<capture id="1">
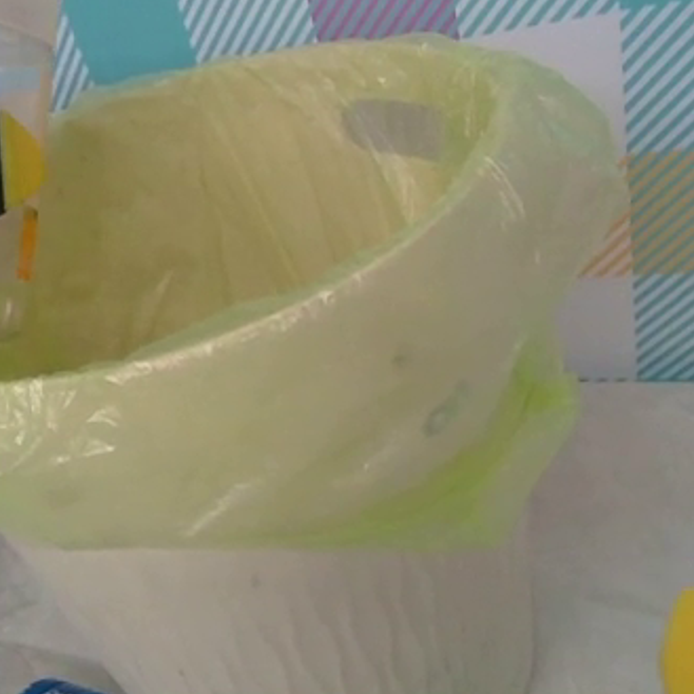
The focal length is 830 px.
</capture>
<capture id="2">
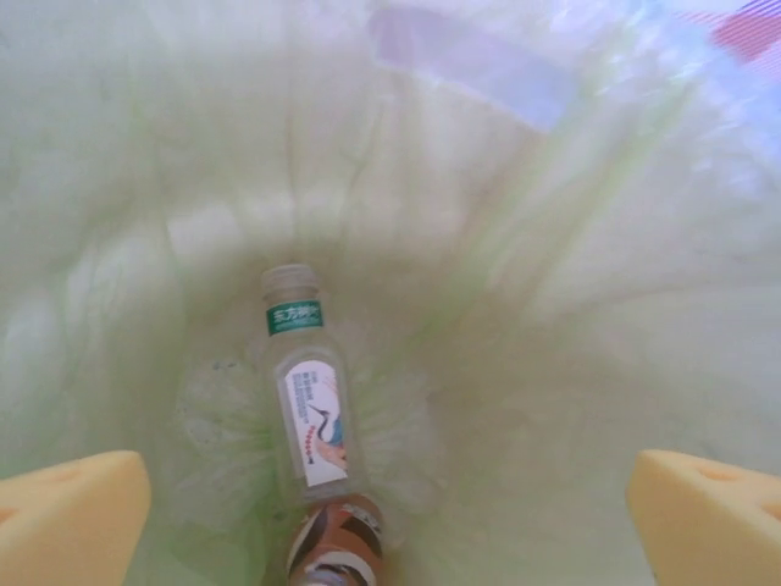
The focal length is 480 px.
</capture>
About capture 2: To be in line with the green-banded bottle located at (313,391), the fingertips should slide 4.8cm to the left.
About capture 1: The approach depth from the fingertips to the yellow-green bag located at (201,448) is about 11.7cm.
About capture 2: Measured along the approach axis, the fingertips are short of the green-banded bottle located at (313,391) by 19.7cm.
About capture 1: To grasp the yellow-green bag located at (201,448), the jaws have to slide left.
